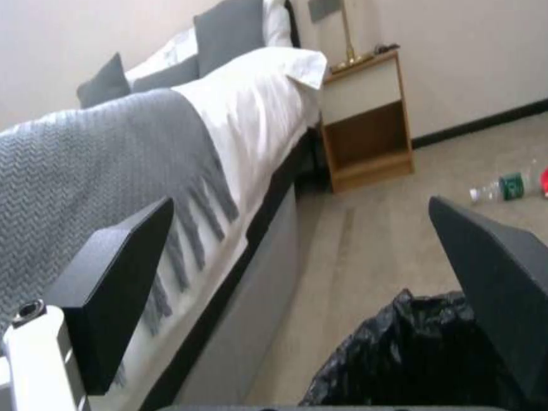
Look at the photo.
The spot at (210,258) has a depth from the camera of 499 millimetres.
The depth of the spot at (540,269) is 80 millimetres.
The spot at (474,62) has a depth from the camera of 1552 millimetres.
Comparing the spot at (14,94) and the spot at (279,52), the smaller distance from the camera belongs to the spot at (279,52).
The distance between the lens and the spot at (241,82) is 868 millimetres.
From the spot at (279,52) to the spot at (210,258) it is 970 millimetres.
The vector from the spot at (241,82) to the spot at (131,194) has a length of 542 millimetres.
